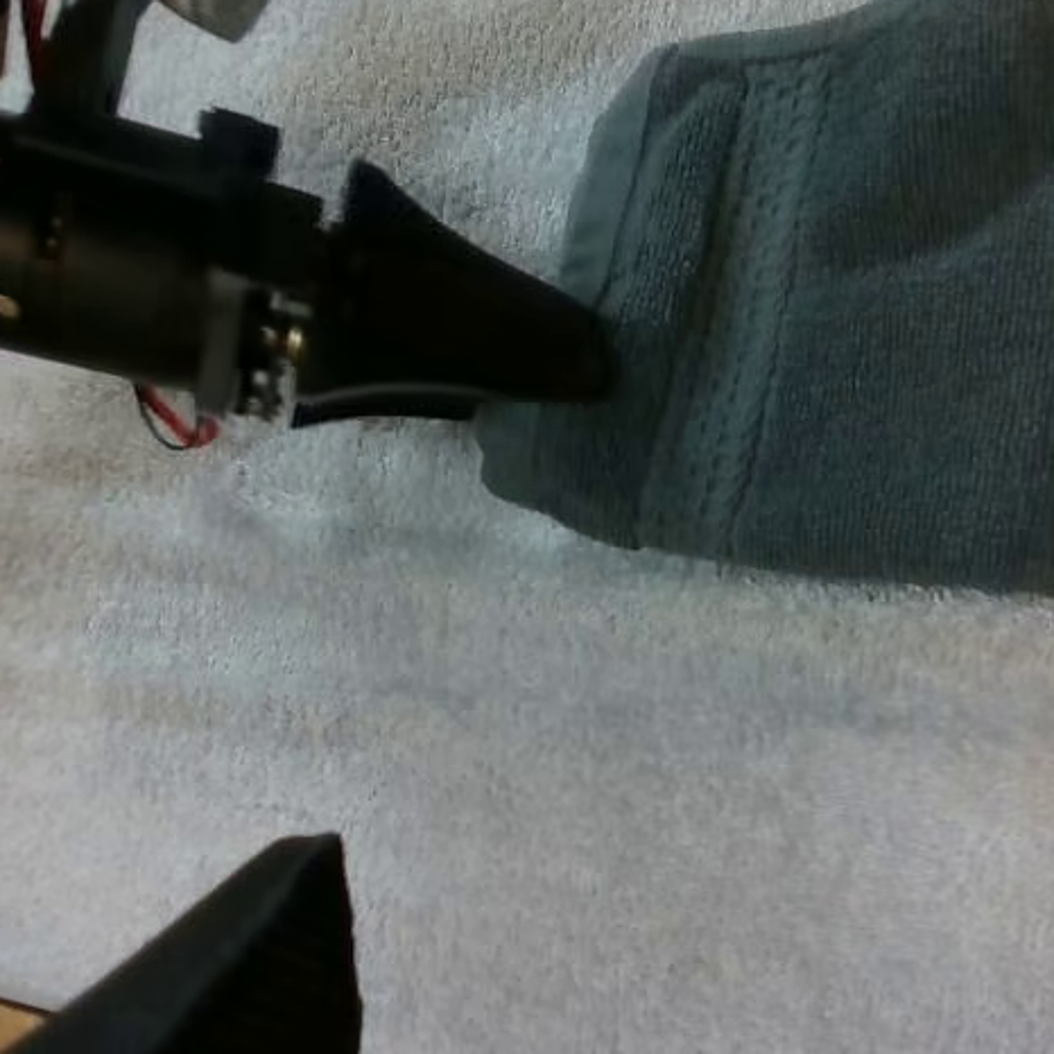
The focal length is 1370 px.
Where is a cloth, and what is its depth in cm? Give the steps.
Location: (844, 234)
Edge pixels: (785, 568), (832, 19)
Size in the image = √((832 − 785)² + (568 − 19)²) = 551 px
Physical size ≈ 15.4 cm
Depth = focal length × physical size / size in the image = 1370 × 15.4 / 551 = 38.3 cm
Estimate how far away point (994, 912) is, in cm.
33.6
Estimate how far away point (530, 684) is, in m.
0.414
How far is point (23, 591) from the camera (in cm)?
53.6
